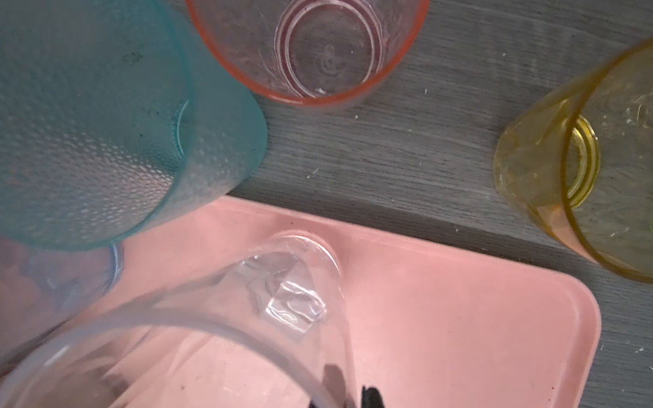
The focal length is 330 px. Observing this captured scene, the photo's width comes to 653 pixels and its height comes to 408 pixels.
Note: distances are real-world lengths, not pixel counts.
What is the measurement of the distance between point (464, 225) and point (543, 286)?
0.064 metres

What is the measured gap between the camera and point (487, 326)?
205 mm

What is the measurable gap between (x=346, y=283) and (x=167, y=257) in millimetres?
115

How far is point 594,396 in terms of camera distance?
204 mm

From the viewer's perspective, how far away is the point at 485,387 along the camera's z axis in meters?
0.209

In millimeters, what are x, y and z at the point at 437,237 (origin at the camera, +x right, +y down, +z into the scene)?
(72, 21, 205)

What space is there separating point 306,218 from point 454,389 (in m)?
0.147

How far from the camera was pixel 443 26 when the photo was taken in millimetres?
192

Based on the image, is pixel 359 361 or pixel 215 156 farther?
pixel 359 361

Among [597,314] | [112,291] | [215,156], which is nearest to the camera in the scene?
[215,156]

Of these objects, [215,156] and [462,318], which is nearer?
[215,156]

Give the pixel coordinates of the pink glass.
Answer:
(309, 9)

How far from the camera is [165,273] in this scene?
225 millimetres

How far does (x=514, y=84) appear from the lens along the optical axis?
190 mm

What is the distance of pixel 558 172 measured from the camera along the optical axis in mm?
110

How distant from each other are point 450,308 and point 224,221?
154mm

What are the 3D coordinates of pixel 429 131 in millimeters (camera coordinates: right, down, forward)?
(64, -41, 199)

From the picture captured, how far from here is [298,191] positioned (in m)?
0.212
